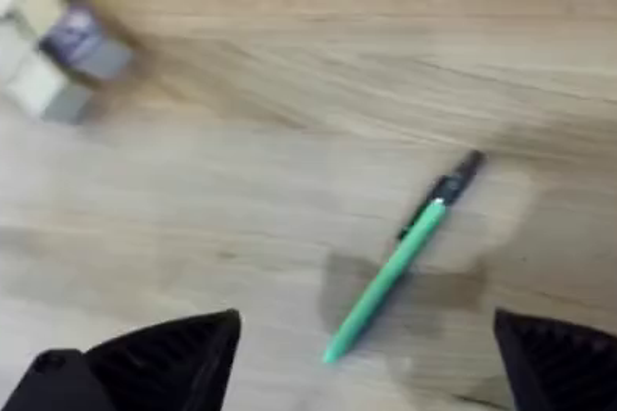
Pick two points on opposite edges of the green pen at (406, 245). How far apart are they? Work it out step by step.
Physical size: about 14.6 cm
Edges: (324, 359), (474, 152)
Size in the image = sqrt((474 - 324)^2 + (359 - 152)^2) = 256 px
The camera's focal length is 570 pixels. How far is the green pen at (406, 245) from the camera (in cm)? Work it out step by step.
Distance from the camera = focal length * physical size / size in the image = 570 * 14.6 / 256 = 32.5 cm
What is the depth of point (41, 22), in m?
0.351
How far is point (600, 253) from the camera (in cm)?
30.1
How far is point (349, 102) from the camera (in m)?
0.332
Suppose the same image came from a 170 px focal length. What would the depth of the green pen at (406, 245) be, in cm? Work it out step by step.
Distance from the camera = focal length * physical size / size in the image = 170 * 14.6 / 256 = 9.7 cm
